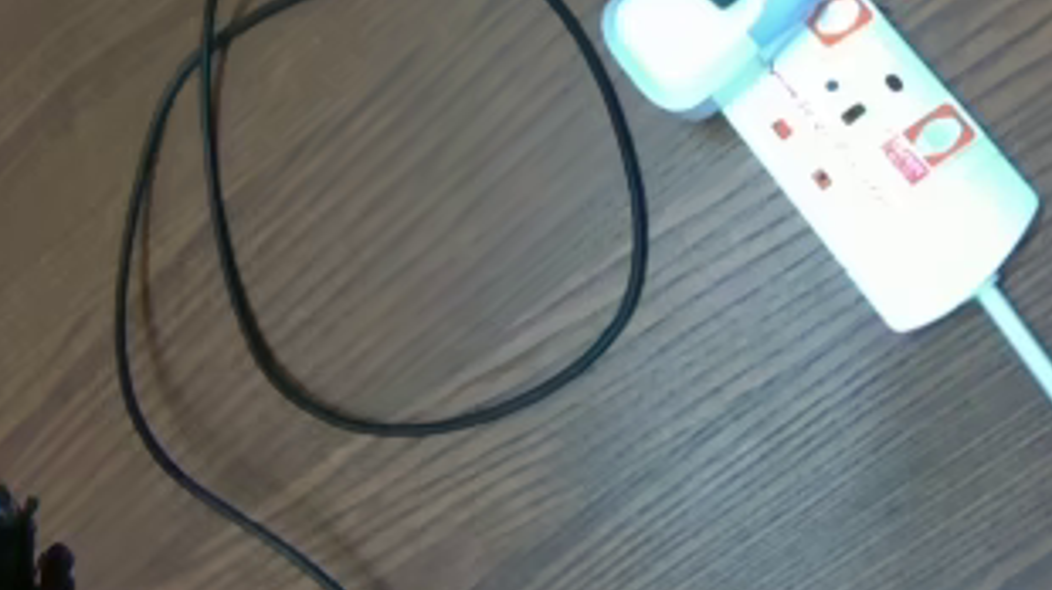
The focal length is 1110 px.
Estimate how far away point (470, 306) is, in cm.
44.3
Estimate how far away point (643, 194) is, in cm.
42.5
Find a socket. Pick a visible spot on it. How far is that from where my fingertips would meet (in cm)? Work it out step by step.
Where the fingertips would meet: pixel (570, 565), depth: about 9.5 cm
Socket: pixel (877, 150), depth: about 37.4 cm
Forward = object depth - fingertip depth = 37.4 - 9.5 = 27.9 cm
Right of the fingertips: about 10.3 cm
Down from the fingertips: about -3.8 cm
Distance = sqrt(forward^2 + right^2 + down^2) = sqrt(27.9^2 + 10.3^2 + (-3.8)^2) = 30.0 cm
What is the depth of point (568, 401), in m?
0.425
